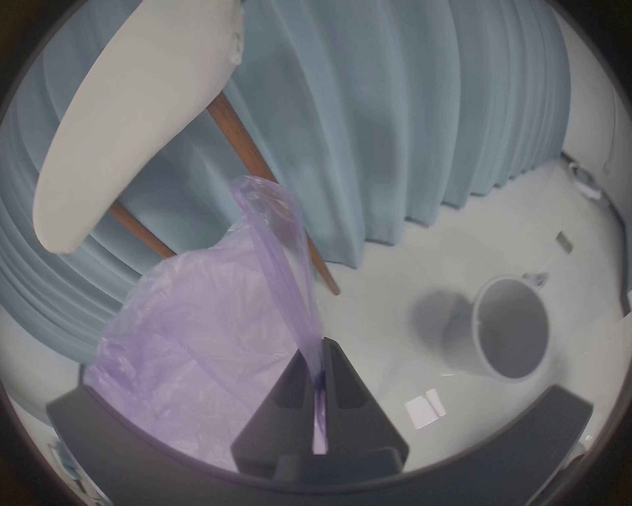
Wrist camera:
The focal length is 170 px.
Find how much deeper point 335,306 is than point 372,153 in this image.
Answer:
22.6 centimeters.
At what distance from the camera does point 404,253 appear?
Answer:
61.7 centimeters.
Is distance camera to point 304,192 smaller than 90 centimeters?
Answer:
Yes.
Point 361,281 is less than 100 centimeters from camera, true?
Answer:
Yes.
